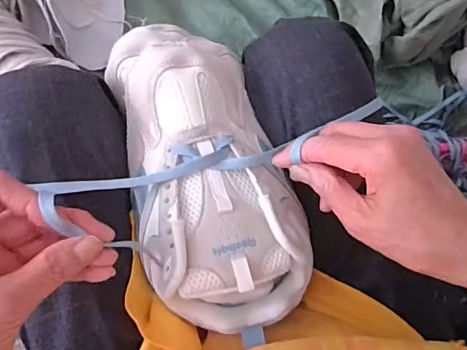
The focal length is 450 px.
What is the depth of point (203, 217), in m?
0.321
